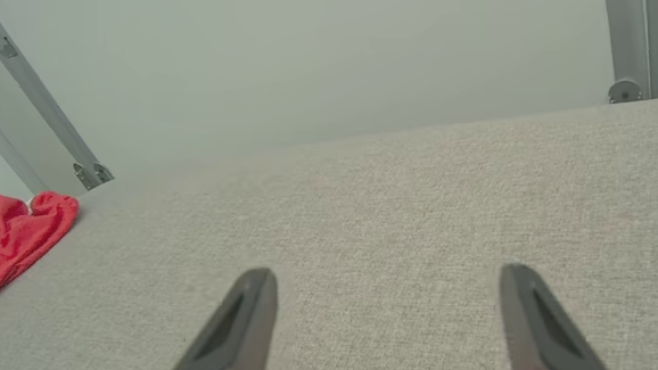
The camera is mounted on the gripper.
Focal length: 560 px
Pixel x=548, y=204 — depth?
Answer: The camera is 0.289 m from pixel x=548, y=204.
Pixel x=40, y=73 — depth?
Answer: The camera is 1.007 m from pixel x=40, y=73.
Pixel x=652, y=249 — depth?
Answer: The camera is 0.236 m from pixel x=652, y=249.
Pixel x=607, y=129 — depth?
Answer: The camera is 0.336 m from pixel x=607, y=129.
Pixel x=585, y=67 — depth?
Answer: The camera is 0.628 m from pixel x=585, y=67.
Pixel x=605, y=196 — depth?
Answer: The camera is 0.277 m from pixel x=605, y=196.
